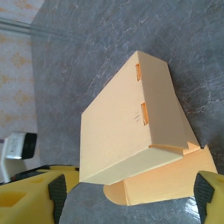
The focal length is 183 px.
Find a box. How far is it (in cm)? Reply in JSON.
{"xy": [117, 126], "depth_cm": 18.3}
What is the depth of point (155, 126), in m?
0.146
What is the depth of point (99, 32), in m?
0.302
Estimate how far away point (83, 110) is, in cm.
36.5
